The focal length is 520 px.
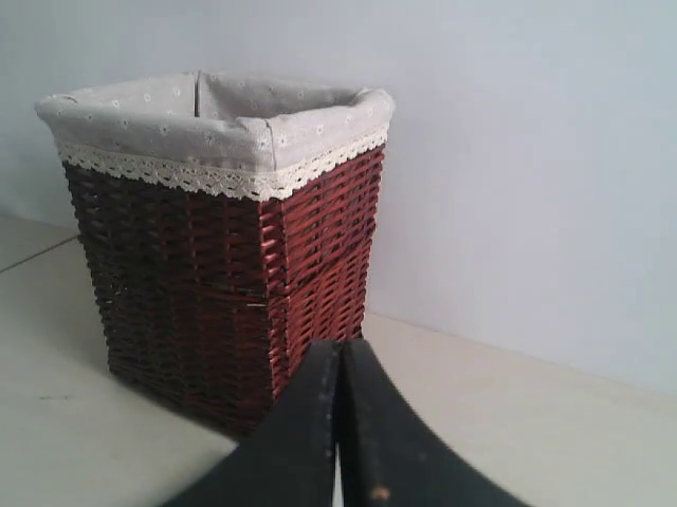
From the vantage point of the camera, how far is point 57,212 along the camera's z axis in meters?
1.091

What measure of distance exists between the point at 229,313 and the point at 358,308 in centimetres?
22.1

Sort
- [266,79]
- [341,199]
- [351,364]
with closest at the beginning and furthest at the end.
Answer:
[351,364] → [341,199] → [266,79]

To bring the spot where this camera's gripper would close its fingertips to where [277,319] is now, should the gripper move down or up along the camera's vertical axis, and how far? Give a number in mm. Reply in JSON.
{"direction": "down", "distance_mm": 52}

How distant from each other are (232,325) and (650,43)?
496 mm

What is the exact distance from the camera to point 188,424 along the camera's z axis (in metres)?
0.626

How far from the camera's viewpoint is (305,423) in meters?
0.081

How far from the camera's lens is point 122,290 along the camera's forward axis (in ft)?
1.915

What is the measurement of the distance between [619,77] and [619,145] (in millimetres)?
72

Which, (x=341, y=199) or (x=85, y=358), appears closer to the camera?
(x=341, y=199)

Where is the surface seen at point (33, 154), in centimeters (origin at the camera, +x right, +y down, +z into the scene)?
(-59.9, -15.6, 104.1)

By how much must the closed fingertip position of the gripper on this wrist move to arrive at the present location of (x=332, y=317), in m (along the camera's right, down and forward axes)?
(-0.004, 0.067, 0.494)

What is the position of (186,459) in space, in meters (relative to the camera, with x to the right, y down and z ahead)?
(-0.165, 0.250, 0.578)

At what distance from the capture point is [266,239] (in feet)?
1.505

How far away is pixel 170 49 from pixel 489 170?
19.46 inches

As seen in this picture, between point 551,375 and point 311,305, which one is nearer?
point 311,305

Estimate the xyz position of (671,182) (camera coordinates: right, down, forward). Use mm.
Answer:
(356, -55, 559)

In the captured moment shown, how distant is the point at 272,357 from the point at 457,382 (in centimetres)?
28.4

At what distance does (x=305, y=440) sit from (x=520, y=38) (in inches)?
22.84

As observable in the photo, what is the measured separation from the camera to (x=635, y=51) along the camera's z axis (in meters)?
0.523

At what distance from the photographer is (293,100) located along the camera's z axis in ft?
2.095

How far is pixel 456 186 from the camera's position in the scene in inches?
26.39

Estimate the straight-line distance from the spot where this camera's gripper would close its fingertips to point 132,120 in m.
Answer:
0.396

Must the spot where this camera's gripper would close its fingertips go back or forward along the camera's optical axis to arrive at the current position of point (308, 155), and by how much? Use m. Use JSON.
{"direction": "forward", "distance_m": 0.328}

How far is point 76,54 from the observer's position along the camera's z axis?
0.867 metres

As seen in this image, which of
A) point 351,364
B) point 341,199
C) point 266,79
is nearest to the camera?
point 351,364

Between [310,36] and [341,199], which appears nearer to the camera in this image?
[341,199]
